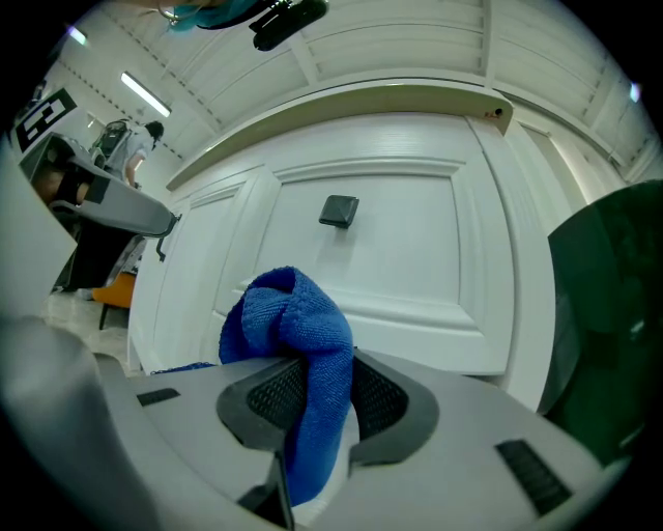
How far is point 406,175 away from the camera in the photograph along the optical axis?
13.6 centimetres

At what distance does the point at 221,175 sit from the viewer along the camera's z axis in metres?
0.267

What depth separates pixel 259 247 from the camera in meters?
0.167

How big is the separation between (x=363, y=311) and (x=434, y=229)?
9.1cm

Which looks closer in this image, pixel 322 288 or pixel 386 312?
pixel 386 312

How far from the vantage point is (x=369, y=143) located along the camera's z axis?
0.157 metres

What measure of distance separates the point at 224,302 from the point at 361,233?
6.61 inches

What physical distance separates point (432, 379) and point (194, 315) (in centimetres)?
27.5

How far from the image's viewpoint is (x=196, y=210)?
0.272m

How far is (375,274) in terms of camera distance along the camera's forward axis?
0.123m

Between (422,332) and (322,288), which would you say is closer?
(422,332)

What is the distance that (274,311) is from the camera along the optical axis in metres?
0.078

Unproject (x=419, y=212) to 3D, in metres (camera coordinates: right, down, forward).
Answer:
(0.077, -0.051, 0.124)

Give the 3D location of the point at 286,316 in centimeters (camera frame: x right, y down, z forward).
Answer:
(-2.4, 2.4, 7.7)

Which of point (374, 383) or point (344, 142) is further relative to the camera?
point (344, 142)

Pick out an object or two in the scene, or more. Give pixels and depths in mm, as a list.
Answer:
- knob [339, 211]: 127 mm
- cloth [294, 333]: 75 mm

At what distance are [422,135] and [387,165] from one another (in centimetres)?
7.7

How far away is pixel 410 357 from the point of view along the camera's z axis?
3.71 inches
